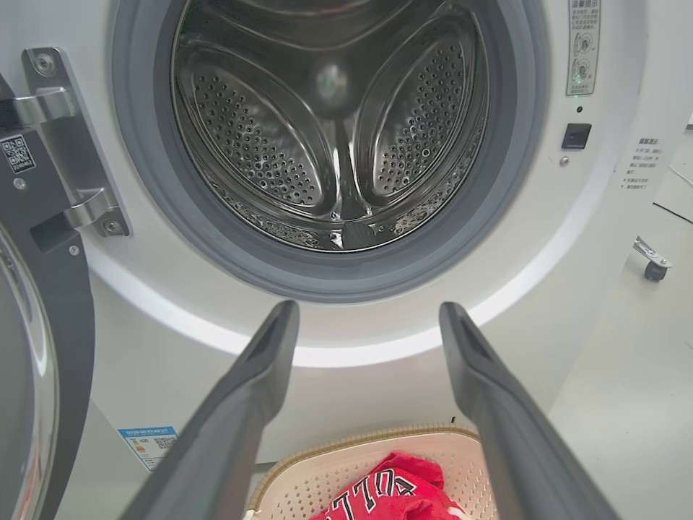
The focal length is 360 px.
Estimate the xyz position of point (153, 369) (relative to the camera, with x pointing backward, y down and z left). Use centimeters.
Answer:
(-37.4, 11.3, 19.7)

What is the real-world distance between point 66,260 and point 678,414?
0.875 metres

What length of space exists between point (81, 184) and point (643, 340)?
3.210ft

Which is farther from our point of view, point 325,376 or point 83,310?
point 325,376

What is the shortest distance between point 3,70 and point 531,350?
524mm

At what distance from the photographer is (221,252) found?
323 mm

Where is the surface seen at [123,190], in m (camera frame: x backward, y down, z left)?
(-0.287, -0.055, 0.176)

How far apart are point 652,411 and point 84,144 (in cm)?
86.3

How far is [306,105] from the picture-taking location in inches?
23.35

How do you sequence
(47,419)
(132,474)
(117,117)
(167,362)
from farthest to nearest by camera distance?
1. (132,474)
2. (167,362)
3. (117,117)
4. (47,419)

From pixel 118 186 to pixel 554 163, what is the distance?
0.359 meters

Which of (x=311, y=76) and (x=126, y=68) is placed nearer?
(x=126, y=68)

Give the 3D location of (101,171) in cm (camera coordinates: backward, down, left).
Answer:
(-27.2, -6.6, 18.3)

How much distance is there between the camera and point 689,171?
5.184 feet

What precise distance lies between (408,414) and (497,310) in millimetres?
188

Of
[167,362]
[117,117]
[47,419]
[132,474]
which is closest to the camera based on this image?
[47,419]

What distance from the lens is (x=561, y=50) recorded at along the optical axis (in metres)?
0.238

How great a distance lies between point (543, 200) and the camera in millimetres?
307

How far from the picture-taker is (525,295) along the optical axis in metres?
0.344

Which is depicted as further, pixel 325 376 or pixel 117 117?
pixel 325 376

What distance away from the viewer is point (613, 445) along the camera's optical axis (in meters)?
0.514

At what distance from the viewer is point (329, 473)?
40.4cm

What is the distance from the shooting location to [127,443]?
0.451 meters
